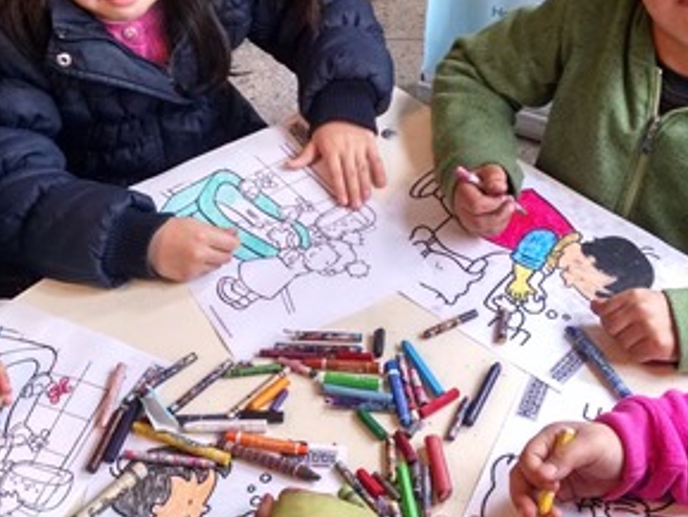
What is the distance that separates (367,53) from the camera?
1521mm

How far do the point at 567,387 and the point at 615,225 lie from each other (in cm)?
24

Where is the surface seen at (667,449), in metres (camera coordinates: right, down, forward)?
(0.26, 0.16, 1.00)

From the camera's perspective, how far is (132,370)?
1.14m

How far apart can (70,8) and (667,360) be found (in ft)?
2.54

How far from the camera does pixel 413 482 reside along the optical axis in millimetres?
1035

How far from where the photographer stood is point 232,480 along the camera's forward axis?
1047 mm

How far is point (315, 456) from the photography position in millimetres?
1058

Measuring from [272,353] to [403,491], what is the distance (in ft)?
0.66

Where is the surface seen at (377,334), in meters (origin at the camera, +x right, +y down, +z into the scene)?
(0.03, 0.07, 1.16)

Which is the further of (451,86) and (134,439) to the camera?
(451,86)

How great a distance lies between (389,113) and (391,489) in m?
0.58

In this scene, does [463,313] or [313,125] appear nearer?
[463,313]

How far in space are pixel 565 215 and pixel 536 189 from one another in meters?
0.05

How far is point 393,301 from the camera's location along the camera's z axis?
1.20m

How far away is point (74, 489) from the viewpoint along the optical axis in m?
1.05

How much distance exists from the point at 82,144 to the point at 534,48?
0.58 metres

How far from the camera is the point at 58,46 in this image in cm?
140

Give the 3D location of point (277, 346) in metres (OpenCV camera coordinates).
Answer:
(-0.06, 0.08, 1.16)

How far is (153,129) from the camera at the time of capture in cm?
155
